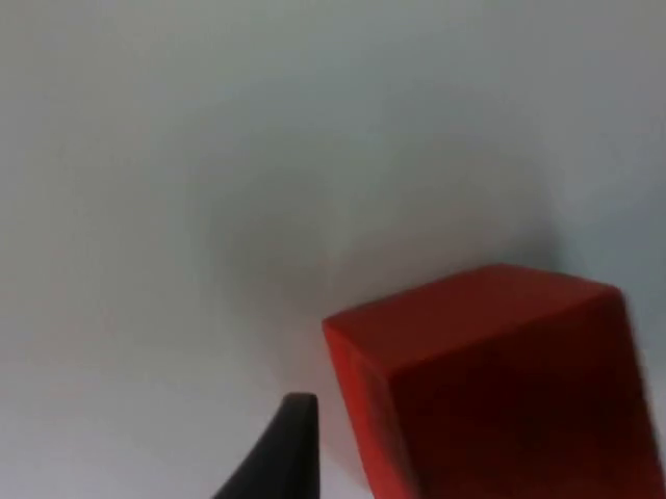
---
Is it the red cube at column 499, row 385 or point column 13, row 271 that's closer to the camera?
the red cube at column 499, row 385
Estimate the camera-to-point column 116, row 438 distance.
~149 millimetres
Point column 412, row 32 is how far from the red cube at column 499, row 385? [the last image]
~93 millimetres
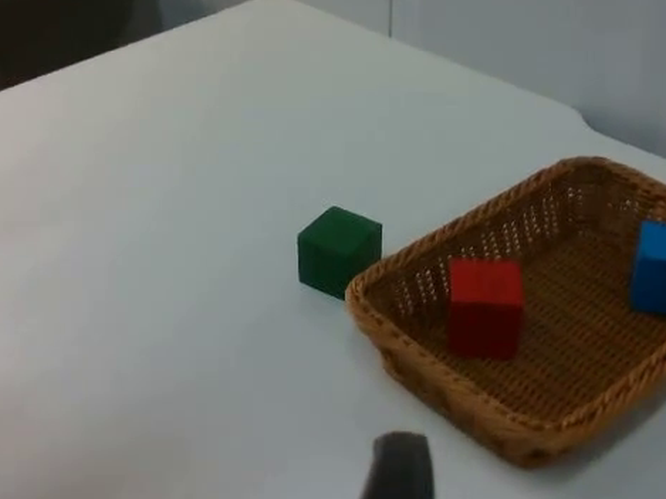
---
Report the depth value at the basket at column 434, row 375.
~535 millimetres
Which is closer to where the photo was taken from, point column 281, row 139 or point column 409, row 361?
point column 409, row 361
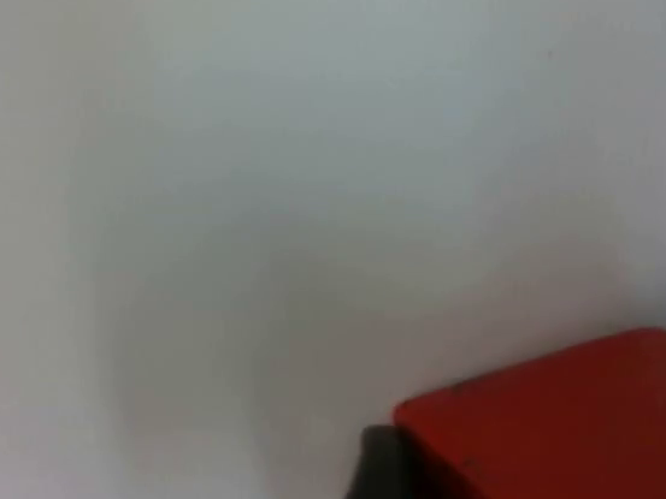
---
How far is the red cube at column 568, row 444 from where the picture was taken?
~90 millimetres
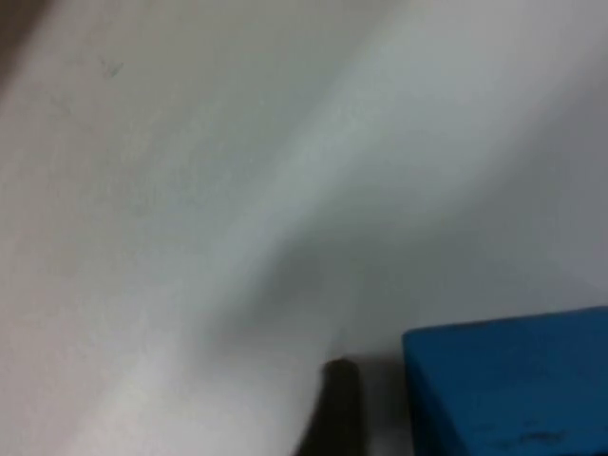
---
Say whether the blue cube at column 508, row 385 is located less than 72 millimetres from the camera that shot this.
no
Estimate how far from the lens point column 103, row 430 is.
~124 millimetres
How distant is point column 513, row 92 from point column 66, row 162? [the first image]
~112 millimetres
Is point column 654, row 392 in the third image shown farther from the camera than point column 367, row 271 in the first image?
no
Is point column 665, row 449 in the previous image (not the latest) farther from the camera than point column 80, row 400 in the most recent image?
no
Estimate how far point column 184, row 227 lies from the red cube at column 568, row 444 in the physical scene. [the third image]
~61 millimetres
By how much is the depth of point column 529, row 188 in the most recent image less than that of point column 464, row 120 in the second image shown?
795 millimetres
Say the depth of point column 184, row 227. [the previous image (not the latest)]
~109 millimetres
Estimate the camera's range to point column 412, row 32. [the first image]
~162 millimetres
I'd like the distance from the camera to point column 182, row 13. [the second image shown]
~1370 millimetres
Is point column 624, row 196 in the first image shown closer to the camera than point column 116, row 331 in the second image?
yes
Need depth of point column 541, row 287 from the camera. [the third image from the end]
~679 millimetres
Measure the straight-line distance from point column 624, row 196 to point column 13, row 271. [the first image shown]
~157 millimetres
